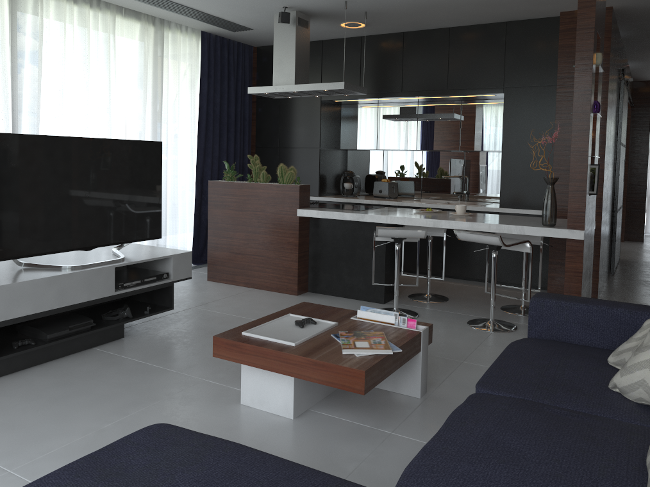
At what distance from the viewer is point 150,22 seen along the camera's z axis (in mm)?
5440

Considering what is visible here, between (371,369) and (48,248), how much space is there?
2125 mm

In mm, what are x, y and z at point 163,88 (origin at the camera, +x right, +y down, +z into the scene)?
(-1660, -1597, 5709)

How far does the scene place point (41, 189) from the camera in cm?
327

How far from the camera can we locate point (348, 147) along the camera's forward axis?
6.79 metres

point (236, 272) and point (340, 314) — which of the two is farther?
point (236, 272)

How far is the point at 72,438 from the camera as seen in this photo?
8.00ft

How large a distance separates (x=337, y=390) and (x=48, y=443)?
1337 millimetres

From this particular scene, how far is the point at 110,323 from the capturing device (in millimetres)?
3599

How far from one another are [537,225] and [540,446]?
8.12 feet

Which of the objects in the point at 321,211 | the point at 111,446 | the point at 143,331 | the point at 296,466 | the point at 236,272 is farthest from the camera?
the point at 236,272

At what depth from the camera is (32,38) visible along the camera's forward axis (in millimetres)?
4446

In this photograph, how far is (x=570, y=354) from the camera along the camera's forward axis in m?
2.62

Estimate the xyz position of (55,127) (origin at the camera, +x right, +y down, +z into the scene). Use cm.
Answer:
(-228, -98, 472)

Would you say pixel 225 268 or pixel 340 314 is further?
pixel 225 268

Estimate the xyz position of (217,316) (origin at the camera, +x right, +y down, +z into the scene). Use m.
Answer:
(-0.80, 0.54, 4.30)

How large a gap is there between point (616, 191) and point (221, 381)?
497 centimetres

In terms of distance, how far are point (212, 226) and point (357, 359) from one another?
3234mm

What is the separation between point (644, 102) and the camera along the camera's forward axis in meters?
8.74

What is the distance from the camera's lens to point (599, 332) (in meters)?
2.82

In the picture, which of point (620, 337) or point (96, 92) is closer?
point (620, 337)

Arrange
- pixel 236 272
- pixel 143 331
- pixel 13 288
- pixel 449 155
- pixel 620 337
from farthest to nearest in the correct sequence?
pixel 449 155, pixel 236 272, pixel 143 331, pixel 13 288, pixel 620 337

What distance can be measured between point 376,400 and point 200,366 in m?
1.04
